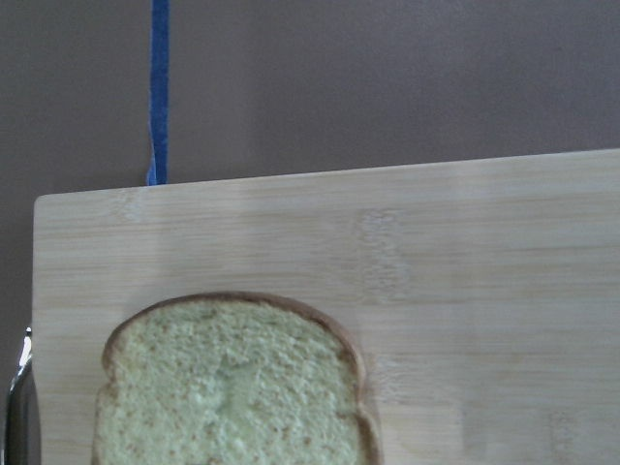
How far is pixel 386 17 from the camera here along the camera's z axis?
0.670ft

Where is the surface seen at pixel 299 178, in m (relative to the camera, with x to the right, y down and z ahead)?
(-0.005, -0.022, 0.190)

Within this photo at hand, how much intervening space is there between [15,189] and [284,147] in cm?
14.8

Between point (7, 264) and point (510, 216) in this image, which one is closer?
point (510, 216)

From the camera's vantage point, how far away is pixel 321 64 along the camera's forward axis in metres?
0.209

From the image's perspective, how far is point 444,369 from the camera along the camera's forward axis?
0.172 m

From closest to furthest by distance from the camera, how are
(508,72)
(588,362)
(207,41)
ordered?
(588,362), (508,72), (207,41)

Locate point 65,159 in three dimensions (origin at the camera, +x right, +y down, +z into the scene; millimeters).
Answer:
(-128, -37, 233)

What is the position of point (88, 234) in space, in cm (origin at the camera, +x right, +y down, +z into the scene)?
(-10.3, 0.2, 20.6)

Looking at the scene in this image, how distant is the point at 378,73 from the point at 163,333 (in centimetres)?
14.7

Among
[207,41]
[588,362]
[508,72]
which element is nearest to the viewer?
[588,362]

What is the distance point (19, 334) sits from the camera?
22.8 centimetres

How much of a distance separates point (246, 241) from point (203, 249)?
2.0 cm

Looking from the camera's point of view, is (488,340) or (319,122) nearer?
(488,340)

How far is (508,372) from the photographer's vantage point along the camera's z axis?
16.8 centimetres

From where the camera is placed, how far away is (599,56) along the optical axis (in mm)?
185

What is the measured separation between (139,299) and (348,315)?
9.3 cm

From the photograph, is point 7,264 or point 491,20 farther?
point 7,264

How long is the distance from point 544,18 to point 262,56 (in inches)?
4.96

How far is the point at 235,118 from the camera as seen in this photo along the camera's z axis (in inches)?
8.48

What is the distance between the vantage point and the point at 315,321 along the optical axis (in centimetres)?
17.6

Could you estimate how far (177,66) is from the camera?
224 mm

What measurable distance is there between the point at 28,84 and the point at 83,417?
175 mm
